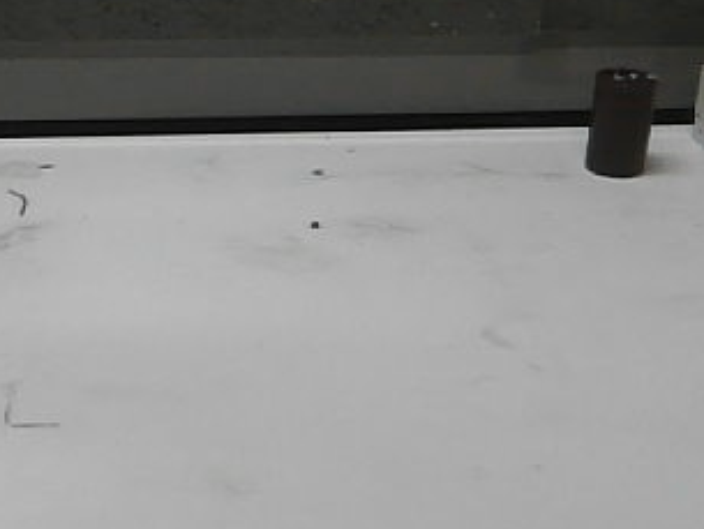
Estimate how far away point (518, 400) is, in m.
0.411
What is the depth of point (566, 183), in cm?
58.8
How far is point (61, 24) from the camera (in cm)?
62.6
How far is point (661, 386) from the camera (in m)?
0.421
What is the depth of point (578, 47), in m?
0.650
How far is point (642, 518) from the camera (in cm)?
35.2
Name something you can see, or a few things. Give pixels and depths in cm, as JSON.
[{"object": "dark brown cylinder coupling", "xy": [624, 98], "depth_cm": 57.4}]
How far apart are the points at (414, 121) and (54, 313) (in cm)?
27.8
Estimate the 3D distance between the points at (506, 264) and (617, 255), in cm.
5.4
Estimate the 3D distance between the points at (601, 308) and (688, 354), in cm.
4.4
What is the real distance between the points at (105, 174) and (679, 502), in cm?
34.8
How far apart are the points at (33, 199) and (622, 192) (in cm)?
30.0
